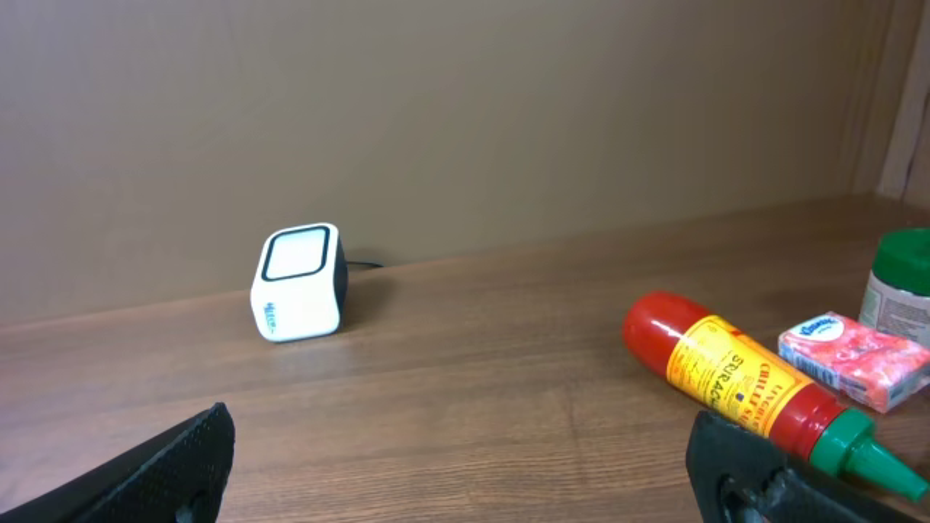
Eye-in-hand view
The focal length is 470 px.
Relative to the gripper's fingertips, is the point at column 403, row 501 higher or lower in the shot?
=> Lower
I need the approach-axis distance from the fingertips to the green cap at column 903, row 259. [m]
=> About 0.223 m
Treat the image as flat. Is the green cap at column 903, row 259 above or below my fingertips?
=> Above
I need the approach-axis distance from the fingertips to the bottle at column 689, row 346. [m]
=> About 0.198 m
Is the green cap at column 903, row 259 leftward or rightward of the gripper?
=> Right
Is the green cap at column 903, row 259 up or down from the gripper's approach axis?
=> Down
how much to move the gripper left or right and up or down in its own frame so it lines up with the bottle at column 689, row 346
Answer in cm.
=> Right by 15.6 cm; down by 11.7 cm
